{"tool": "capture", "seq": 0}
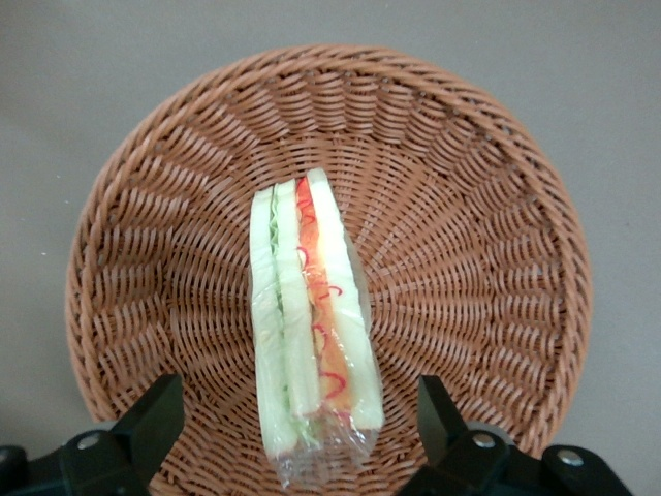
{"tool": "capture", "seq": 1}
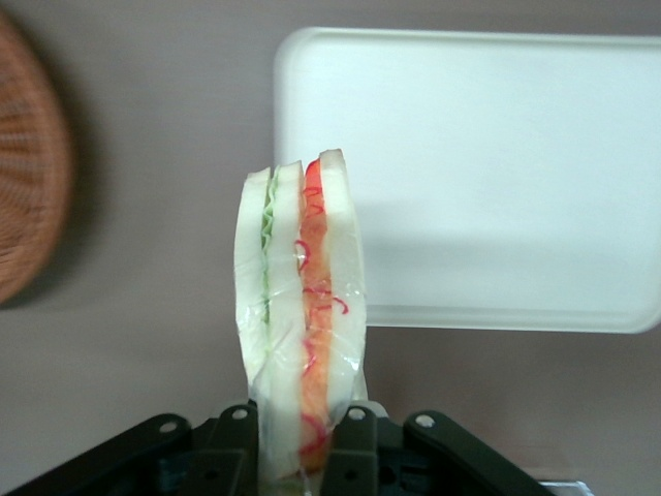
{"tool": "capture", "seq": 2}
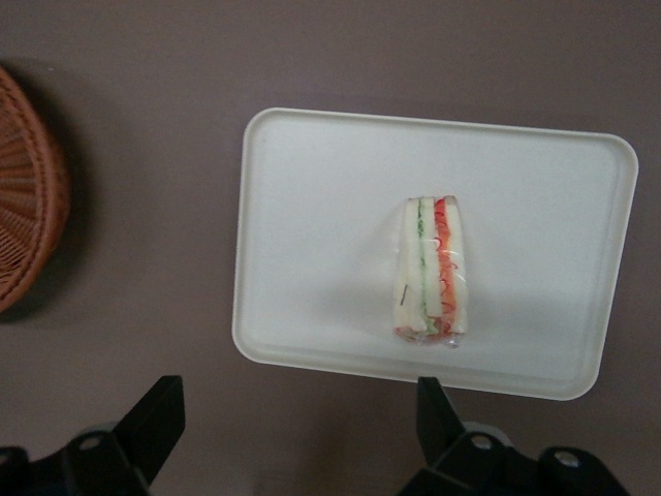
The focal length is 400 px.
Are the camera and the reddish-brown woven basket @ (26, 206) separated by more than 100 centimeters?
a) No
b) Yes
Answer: a
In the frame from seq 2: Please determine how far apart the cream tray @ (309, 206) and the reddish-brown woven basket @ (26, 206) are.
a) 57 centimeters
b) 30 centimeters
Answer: b
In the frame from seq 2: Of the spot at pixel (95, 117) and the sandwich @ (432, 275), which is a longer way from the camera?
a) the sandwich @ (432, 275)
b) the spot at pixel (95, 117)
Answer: b
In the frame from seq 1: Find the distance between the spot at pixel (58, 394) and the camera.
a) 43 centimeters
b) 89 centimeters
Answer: a
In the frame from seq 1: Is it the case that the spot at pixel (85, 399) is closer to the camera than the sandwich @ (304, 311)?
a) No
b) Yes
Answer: a
